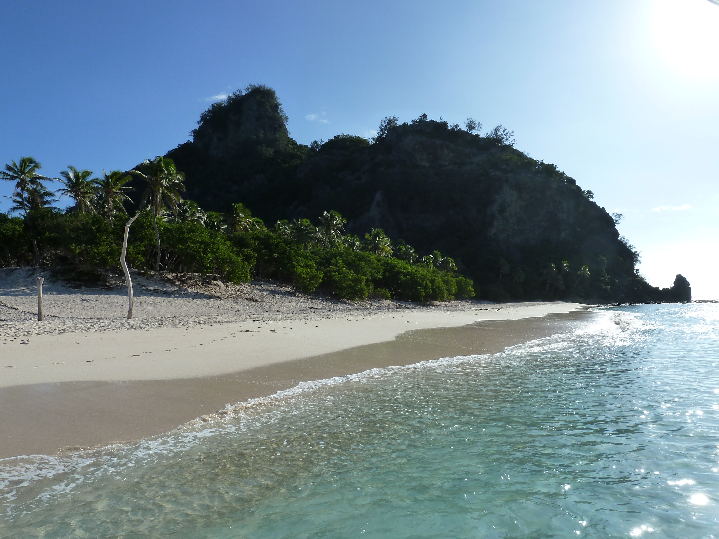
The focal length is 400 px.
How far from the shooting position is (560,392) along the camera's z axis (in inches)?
331

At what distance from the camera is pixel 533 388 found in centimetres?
869

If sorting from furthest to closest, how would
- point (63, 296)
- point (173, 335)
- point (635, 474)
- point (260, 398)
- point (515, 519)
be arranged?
point (63, 296) → point (173, 335) → point (260, 398) → point (635, 474) → point (515, 519)

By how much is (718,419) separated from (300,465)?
710cm

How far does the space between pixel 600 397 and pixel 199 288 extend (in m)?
30.0

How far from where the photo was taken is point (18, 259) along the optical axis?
40031mm

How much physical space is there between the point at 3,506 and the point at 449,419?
5.53 meters

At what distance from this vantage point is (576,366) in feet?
37.6

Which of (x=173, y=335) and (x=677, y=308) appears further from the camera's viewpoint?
(x=677, y=308)

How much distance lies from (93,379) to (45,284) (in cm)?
2714

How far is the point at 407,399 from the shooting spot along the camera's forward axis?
301 inches

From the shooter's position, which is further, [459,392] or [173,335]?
[173,335]

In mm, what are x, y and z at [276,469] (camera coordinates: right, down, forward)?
(-967, 2337, 4723)

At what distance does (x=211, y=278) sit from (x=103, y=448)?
30860 millimetres

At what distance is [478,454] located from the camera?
5262 millimetres

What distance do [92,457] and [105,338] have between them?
8.68 m

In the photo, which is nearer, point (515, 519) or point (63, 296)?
point (515, 519)

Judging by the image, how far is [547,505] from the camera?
4105 mm

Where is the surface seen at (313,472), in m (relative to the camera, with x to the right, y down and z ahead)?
(-0.54, 2.36, 4.69)

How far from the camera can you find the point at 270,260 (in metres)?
41.2

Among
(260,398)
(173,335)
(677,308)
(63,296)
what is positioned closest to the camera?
(260,398)

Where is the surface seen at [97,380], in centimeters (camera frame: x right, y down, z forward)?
(-497, 212, 765)

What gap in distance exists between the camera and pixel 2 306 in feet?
71.3
